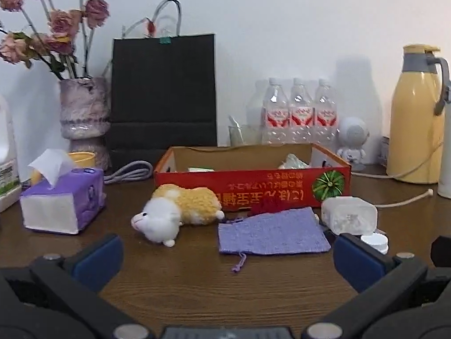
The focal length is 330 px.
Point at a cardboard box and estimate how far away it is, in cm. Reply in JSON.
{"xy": [247, 175], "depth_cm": 53.0}
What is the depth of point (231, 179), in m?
0.530
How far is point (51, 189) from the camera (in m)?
0.439
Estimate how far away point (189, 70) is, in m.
0.733
